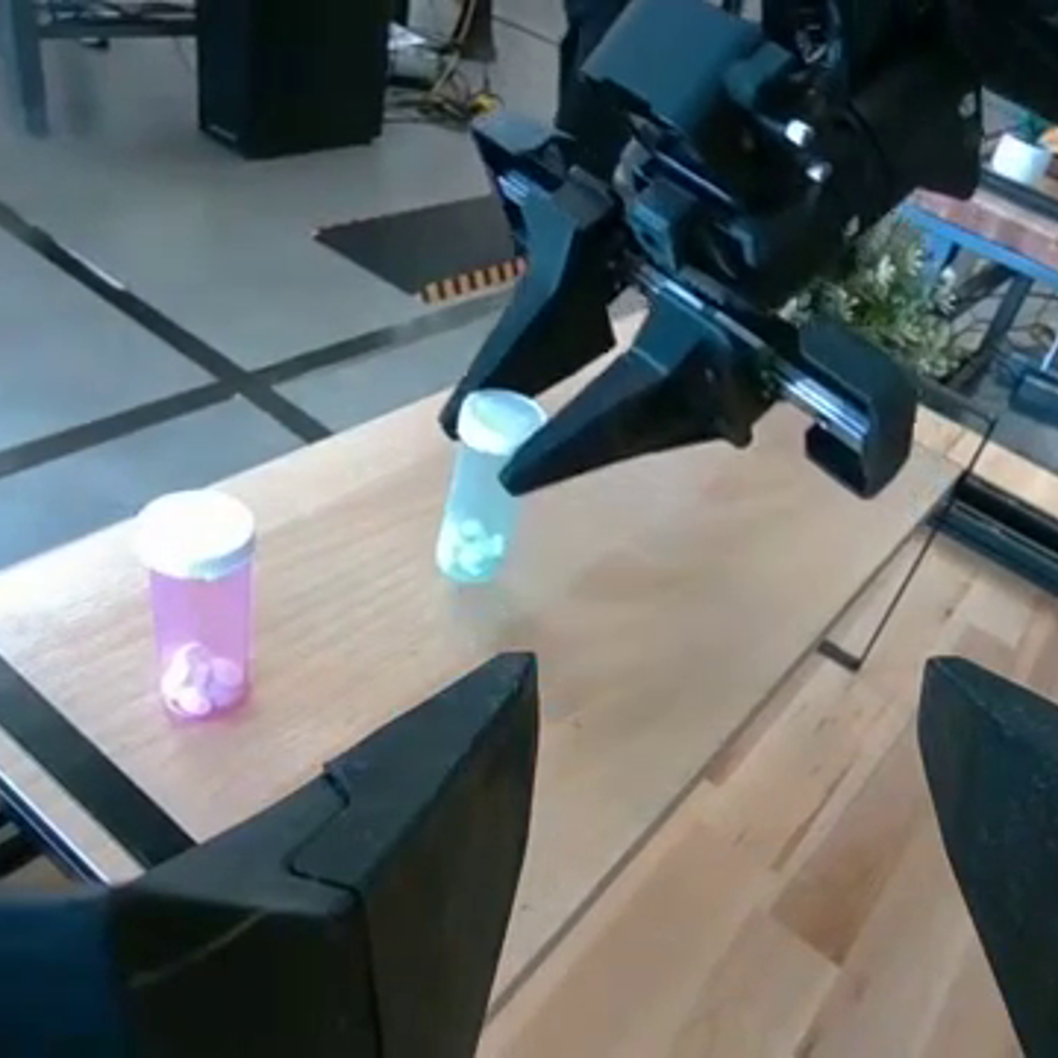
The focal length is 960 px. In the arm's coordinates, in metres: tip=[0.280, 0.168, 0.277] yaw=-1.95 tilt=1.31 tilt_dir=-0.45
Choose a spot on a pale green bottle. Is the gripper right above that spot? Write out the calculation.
Pale green bottle: at (483, 492)
Where the gripper would land: below the picture
Offset right in the picture ≈ -0.044 m
Offset up in the picture ≈ 0.176 m
Picture right, in the arm's axes = (cos(yaw), sin(yaw)) = (cos(-1.95), sin(-1.95)) = (-0.370, -0.929)
Picture up, in the arm's axes = (-sin(yaw), cos(yaw)) = (0.929, -0.370)
Move = offset right * picture right + offset up * picture up = -0.044 * (-0.370, -0.929) + 0.176 * (0.929, -0.370) = (0.180, -0.024) m
Target = tip + move = (0.280, 0.168) + (0.180, -0.024) = (0.460, 0.144) m
Distance to move = sqrt(0.180^2 + (-0.024)^2) = 0.182 m
Lined up (within 0.02 m)? 0.182 >= 0.02, so no
